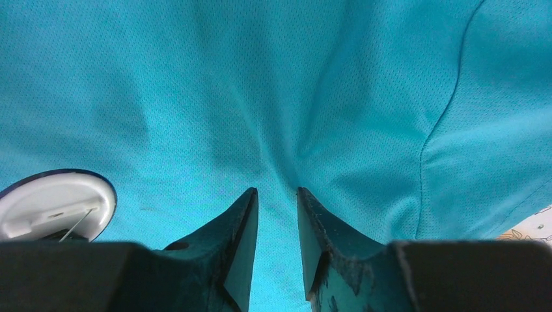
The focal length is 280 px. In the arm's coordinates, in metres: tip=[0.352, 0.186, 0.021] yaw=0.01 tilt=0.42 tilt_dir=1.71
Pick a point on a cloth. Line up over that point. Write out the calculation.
Cloth: at (372, 102)
Where the gripper would land: (278, 179)
Gap right in the image ~ 0.045 m
Gap up in the image ~ 0.047 m
Image right, in the arm's axes = (cos(yaw), sin(yaw)) = (cos(0.01), sin(0.01)) = (1.000, 0.010)
Image up, in the arm's axes = (-sin(yaw), cos(yaw)) = (-0.010, 1.000)
Move = gap right * image right + gap up * image up = 0.045 * (1.000, 0.010) + 0.047 * (-0.010, 1.000) = (0.045, 0.047) m
Goal = tip + move = (0.352, 0.186) + (0.045, 0.047) = (0.397, 0.233) m
Distance to move = sqrt(0.045**2 + 0.047**2) = 0.065 m
Lined up before moving (within 0.02 m)? 0.065 >= 0.02, so no
